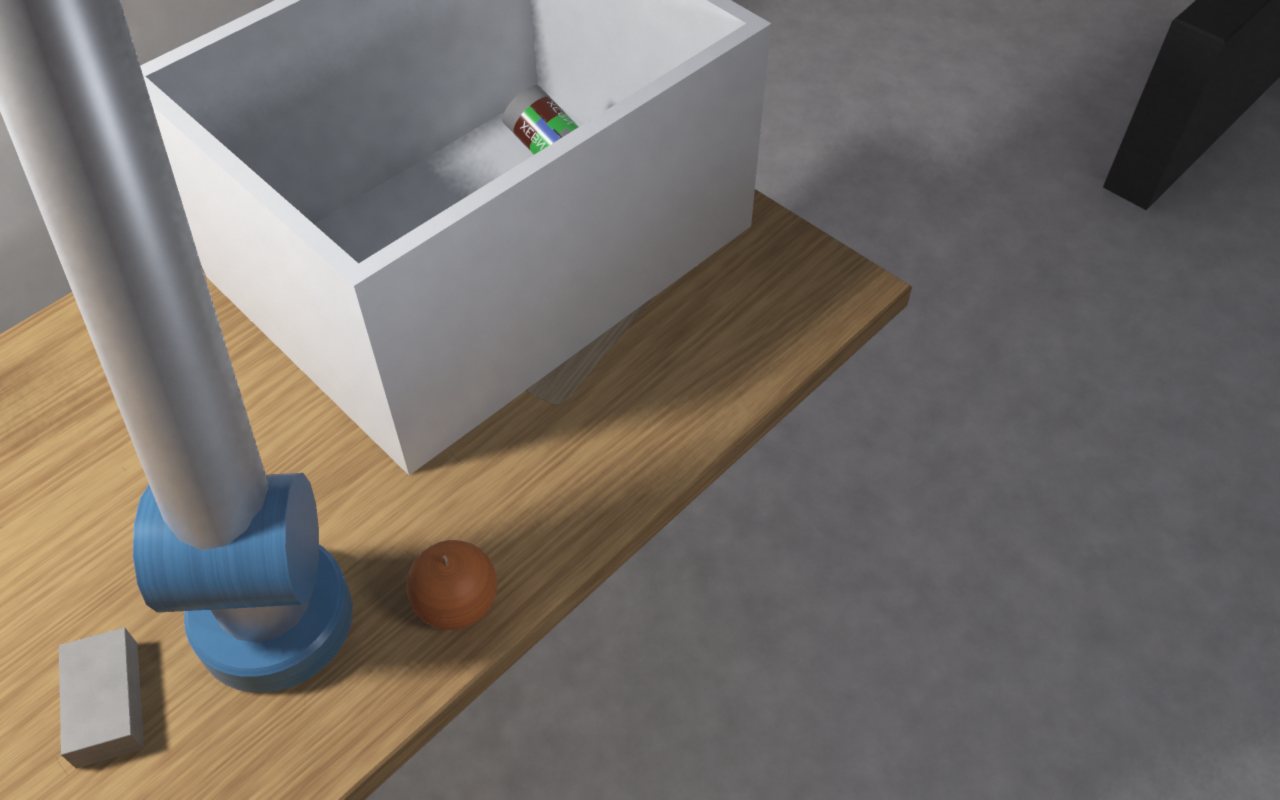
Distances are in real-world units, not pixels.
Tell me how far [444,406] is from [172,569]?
25.2 cm

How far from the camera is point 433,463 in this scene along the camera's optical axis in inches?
36.51

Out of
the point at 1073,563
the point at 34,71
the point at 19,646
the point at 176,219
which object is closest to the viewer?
the point at 34,71

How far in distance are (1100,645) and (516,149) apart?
1025 mm

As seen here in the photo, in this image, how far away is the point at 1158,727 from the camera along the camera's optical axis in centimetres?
149.2

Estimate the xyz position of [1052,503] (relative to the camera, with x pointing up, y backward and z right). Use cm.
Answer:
(-15.1, -169.7, 60.2)

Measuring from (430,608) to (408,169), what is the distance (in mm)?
502

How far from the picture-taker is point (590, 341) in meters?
1.00

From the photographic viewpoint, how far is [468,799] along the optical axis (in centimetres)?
143.9

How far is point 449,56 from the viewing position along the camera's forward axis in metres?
1.09

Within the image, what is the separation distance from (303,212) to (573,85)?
291 mm

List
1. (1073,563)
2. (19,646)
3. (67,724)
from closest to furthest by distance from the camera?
(67,724) → (19,646) → (1073,563)

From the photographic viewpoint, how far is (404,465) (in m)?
0.91

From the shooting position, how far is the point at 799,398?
0.99 meters

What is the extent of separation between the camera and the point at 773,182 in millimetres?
2113

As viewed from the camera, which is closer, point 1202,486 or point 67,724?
point 67,724

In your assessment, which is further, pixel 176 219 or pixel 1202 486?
pixel 1202 486

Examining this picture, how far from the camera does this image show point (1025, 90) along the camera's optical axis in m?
2.27

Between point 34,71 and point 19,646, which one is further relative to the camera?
point 19,646

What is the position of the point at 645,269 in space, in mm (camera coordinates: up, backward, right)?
(112, -996, 5)

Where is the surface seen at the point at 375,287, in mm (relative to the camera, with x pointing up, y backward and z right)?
(74, -761, -173)

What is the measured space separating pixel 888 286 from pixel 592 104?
345 mm

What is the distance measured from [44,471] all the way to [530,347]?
1.306ft
